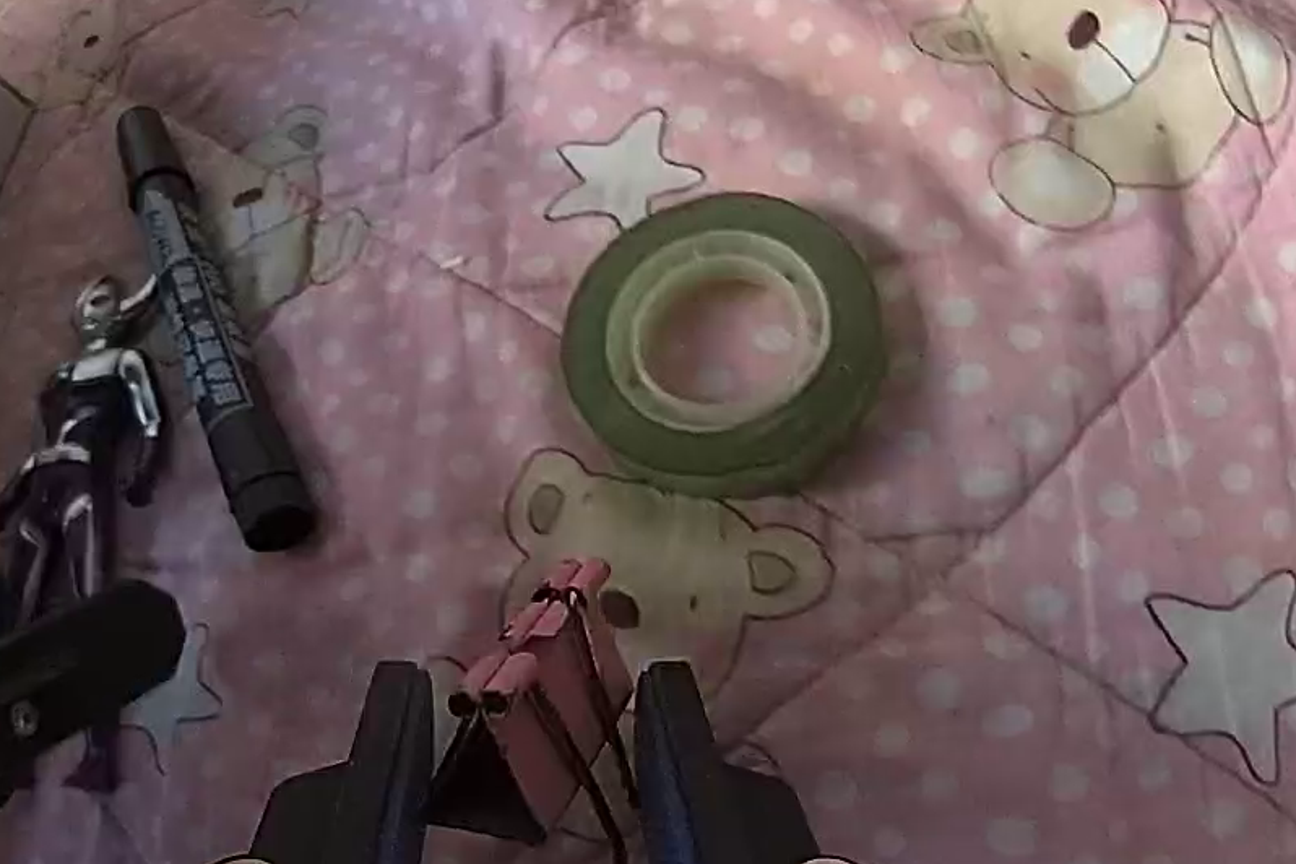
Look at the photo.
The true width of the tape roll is 4.8 cm.
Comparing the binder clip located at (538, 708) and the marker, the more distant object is the marker.
